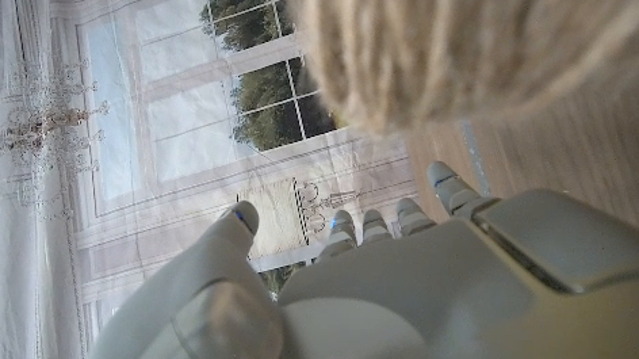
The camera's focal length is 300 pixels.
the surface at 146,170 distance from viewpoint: 56.5 cm
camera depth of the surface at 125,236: 55.5 cm
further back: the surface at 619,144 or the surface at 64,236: the surface at 64,236
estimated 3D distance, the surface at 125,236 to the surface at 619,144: 65.7 cm
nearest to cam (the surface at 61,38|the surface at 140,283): the surface at 140,283
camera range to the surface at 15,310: 56.2 cm
